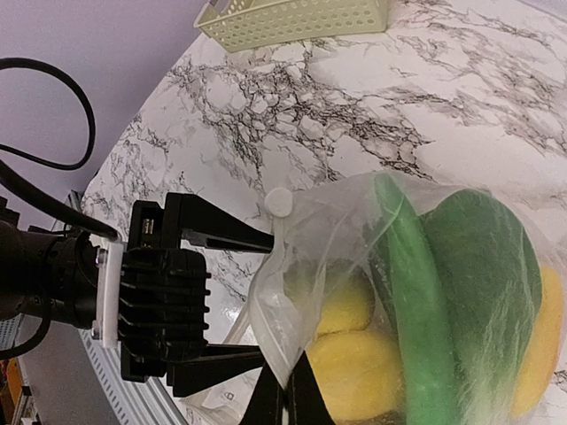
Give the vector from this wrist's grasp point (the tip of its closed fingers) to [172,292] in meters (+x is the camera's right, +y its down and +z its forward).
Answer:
(-0.052, -0.011, 0.046)

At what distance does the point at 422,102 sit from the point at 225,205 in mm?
259

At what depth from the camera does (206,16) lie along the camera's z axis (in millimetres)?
420

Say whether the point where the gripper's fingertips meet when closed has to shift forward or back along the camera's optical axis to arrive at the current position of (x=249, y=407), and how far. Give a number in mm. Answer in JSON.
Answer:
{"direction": "back", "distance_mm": 30}

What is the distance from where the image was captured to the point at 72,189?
619 mm

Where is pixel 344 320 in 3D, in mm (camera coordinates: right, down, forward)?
(45, 73, 191)

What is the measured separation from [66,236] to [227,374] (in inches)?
5.14

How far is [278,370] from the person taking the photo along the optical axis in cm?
7.9

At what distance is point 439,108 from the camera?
10.93 inches

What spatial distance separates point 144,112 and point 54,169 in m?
0.264

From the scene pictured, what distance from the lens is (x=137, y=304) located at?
13.5cm

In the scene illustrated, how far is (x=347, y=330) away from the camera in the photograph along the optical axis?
188 millimetres

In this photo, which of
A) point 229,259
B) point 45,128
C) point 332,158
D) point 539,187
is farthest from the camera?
point 45,128

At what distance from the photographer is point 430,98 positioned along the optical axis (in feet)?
0.937

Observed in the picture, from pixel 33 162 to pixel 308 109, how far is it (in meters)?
0.598

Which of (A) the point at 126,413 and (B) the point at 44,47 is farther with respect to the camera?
(B) the point at 44,47

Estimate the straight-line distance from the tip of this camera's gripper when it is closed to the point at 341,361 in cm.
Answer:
10.0

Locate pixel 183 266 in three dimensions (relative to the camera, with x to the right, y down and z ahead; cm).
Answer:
(-4.6, 2.8, 14.5)

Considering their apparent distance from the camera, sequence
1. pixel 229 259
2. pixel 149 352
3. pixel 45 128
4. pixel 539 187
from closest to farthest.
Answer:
pixel 149 352 → pixel 539 187 → pixel 229 259 → pixel 45 128

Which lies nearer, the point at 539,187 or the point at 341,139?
the point at 539,187

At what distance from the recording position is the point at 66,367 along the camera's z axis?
457 mm

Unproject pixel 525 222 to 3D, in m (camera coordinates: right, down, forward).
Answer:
(0.222, 0.011, 0.208)

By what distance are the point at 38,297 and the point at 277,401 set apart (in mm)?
159

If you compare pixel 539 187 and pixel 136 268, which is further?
pixel 539 187

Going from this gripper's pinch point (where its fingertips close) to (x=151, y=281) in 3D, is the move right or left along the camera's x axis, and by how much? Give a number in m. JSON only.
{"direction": "left", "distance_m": 0.062}

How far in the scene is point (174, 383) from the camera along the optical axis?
0.137 metres

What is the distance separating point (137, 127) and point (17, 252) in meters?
0.482
